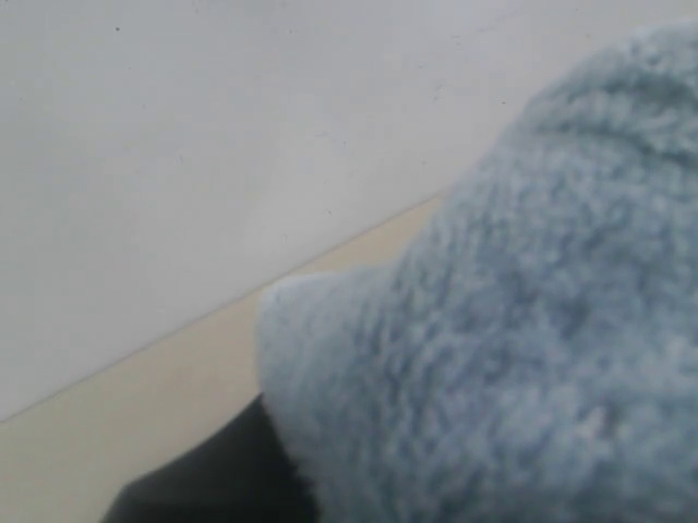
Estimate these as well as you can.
- please estimate depth for the point at (240, 186)
Answer in mm. Spell it out.
- Five hundred twenty-nine millimetres
- If I drew a straight line from the point at (240, 186) to the point at (100, 224), how long would it be, in mm? Spell it out.
- One hundred thirty-five millimetres
- What's the range from the camera to the point at (524, 65), in mm? Spell it out.
- Five hundred thirty-two millimetres
- Is the point at (100, 224) more than 230 millimetres from where the picture was taken?
- Yes
- Find the distance between the point at (366, 199) and the camera. Answer in mm. Spell it out.
- Five hundred seventy-eight millimetres
- please estimate depth for the point at (142, 405)
Answer in mm. Spell it out.
- Five hundred fifty-five millimetres
- Roughly how far is the point at (524, 65) from the point at (366, 199) in the actual scene, in mm? Spell it out.
- Two hundred five millimetres
